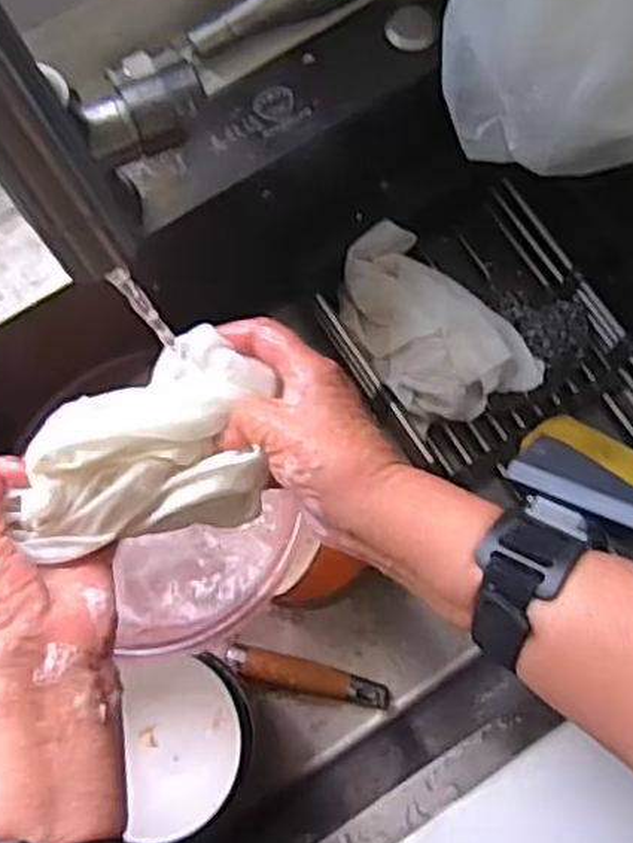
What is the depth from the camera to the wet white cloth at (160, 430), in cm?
41.5
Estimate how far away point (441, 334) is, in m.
0.622
